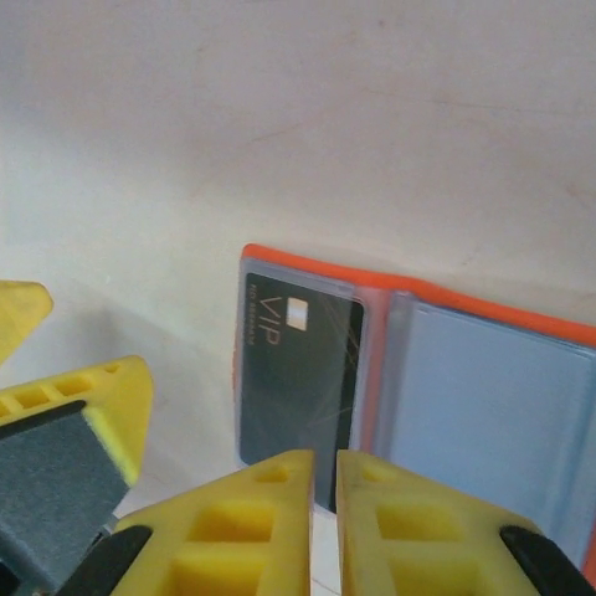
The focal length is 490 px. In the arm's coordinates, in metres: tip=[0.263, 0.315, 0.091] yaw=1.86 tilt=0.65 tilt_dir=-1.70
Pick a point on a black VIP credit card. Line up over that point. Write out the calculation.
Black VIP credit card: pixel (294, 385)
Where the gripper would land: (456, 364)
Offset right in the picture ≈ -0.061 m
Offset up in the picture ≈ -0.019 m
Picture right, in the arm's axes = (cos(yaw), sin(yaw)) = (cos(1.86), sin(1.86)) = (-0.285, 0.958)
Picture up, in the arm's axes = (-sin(yaw), cos(yaw)) = (-0.958, -0.285)
Move = offset right × picture right + offset up × picture up = -0.061 × (-0.285, 0.958) + (-0.019) × (-0.958, -0.285) = (0.036, -0.053) m
New position = tip + move = (0.263, 0.315) + (0.036, -0.053) = (0.299, 0.262) m
Distance to move = √(0.036² + (-0.053)²) = 0.064 m
Lined up to begin with (within 0.02 m)? 0.064 ≥ 0.02, so no
